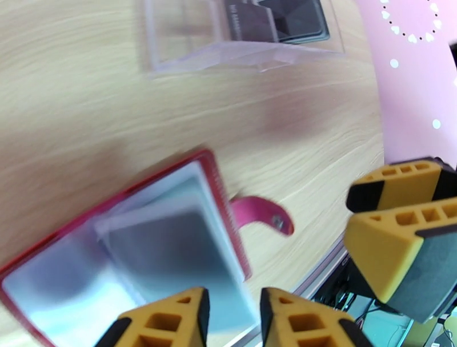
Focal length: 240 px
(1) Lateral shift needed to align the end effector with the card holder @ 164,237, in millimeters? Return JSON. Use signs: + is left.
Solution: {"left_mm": 38}
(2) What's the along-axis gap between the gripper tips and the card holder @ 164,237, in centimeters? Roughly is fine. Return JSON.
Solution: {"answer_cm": 4}
